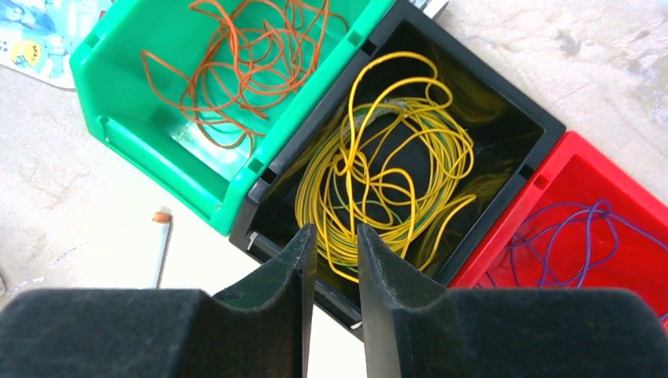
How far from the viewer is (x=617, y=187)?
0.190 meters

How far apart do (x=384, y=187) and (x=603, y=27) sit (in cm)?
21.8

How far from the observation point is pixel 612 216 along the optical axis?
21.5 cm

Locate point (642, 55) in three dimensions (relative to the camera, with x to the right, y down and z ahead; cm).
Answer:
(24.2, -11.1, 27.1)

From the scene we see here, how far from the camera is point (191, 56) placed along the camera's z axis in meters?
0.245

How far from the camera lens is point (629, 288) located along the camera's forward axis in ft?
0.742

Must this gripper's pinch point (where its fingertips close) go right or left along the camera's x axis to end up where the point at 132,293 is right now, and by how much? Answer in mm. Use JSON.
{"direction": "left", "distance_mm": 19}

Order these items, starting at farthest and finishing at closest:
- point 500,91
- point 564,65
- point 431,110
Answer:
point 564,65
point 431,110
point 500,91

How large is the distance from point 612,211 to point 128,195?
339 mm

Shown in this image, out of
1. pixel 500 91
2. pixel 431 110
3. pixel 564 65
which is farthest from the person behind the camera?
pixel 564 65

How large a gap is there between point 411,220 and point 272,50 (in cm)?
16.5

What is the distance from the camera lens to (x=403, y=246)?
0.254 m

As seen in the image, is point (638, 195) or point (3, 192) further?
point (3, 192)

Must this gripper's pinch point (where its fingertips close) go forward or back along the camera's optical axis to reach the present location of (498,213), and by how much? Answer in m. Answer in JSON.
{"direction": "forward", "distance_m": 0.041}

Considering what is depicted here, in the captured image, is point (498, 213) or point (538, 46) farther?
point (538, 46)

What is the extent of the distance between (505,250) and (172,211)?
0.853 ft

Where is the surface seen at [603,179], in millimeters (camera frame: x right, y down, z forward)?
(150, -9, 192)

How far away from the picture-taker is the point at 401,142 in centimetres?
26.2

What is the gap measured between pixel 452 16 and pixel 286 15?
130mm

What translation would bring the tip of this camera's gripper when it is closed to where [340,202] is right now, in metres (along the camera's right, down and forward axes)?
(0.002, -0.009, 0.106)

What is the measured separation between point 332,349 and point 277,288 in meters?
0.214

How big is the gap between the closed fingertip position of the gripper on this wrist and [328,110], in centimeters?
7.1

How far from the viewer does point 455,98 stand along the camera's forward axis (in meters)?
0.224

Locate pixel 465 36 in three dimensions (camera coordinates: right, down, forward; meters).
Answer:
(0.099, -0.125, 0.268)

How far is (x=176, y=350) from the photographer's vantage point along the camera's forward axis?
34 millimetres

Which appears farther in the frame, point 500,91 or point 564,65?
point 564,65

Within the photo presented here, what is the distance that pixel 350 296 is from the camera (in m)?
0.229
